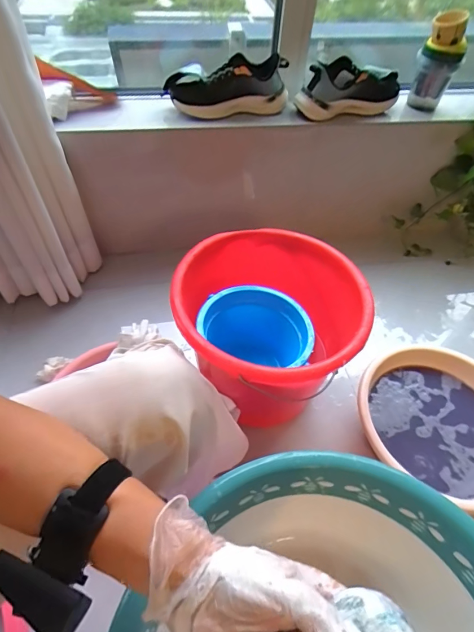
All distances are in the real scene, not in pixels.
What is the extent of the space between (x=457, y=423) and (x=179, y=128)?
86.4 cm

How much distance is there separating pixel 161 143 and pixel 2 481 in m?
0.81

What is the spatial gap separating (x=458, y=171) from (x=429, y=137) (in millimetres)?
129

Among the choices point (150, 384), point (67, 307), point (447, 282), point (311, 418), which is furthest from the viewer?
point (447, 282)

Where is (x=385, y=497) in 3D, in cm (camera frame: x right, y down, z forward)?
(15.2, 18.7, 38.5)

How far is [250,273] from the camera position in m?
0.80

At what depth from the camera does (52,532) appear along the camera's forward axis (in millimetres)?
252

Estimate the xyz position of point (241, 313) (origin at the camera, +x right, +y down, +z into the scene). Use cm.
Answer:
(1.0, -0.5, 74.6)

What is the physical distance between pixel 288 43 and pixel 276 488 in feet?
3.29

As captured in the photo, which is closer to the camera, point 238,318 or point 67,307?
point 238,318

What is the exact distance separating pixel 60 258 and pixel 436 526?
0.85 m

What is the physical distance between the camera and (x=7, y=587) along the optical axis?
248mm

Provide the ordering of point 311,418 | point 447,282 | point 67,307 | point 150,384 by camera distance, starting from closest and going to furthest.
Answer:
point 150,384 < point 311,418 < point 67,307 < point 447,282

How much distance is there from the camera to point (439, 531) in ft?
1.20

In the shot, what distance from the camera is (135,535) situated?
0.25m

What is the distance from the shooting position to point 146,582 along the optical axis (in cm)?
25.2

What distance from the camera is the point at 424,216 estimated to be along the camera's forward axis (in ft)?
3.70

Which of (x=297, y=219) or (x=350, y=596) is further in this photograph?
(x=297, y=219)

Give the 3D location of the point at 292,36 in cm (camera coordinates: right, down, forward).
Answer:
(13.4, -68.1, 91.7)

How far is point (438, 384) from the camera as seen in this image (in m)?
0.80

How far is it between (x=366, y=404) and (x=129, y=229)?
804mm

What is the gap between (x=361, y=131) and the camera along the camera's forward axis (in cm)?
101.3

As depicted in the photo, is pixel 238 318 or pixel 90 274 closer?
pixel 238 318
